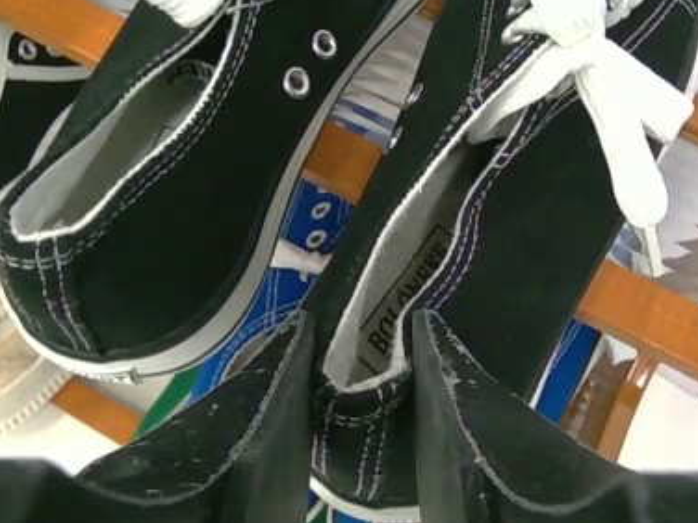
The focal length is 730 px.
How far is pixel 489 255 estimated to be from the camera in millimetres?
172

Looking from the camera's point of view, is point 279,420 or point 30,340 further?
point 30,340

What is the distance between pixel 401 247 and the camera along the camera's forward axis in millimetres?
172

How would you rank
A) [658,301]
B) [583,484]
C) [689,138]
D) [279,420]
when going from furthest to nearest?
[689,138] > [658,301] > [279,420] > [583,484]

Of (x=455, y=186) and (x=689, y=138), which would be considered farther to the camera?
(x=689, y=138)

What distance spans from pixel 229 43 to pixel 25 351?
304mm

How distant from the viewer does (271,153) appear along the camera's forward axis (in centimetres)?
19.7

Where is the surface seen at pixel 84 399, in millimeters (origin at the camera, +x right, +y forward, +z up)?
(-165, 466, -86)

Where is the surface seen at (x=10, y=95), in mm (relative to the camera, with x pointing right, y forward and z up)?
(-142, 307, 70)

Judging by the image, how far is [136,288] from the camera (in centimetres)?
17.3

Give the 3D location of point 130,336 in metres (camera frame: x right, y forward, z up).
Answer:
(-0.052, 0.178, -0.018)

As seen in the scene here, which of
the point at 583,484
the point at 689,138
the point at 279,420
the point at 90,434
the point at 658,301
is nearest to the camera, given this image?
the point at 583,484

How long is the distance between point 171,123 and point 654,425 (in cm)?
44.0

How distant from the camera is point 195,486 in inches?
2.62

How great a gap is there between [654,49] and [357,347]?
13.9 centimetres

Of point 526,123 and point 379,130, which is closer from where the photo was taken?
point 526,123

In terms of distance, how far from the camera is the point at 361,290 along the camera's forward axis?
0.160m

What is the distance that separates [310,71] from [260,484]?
15.0 cm

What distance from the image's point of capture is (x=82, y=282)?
0.540ft

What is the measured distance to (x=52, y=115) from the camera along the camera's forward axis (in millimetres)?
328

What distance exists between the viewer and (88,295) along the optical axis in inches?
6.57

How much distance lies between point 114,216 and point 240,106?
0.042m

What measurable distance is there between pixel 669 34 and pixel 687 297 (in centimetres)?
8.4
